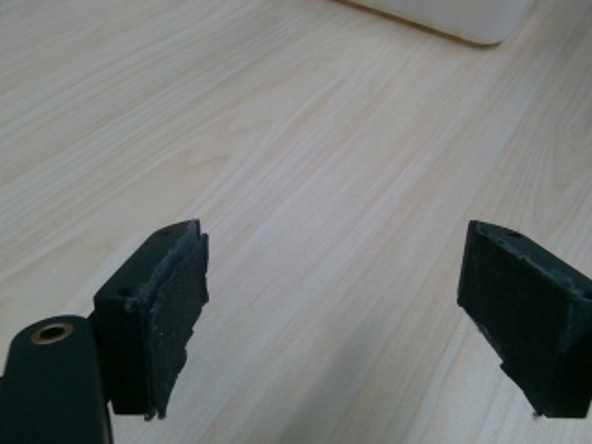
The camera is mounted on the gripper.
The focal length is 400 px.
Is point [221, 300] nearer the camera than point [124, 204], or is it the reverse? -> point [221, 300]
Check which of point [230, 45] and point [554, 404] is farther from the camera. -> point [230, 45]
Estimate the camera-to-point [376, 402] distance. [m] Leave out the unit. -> 0.158
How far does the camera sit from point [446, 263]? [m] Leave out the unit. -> 0.197
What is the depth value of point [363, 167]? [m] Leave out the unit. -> 0.236
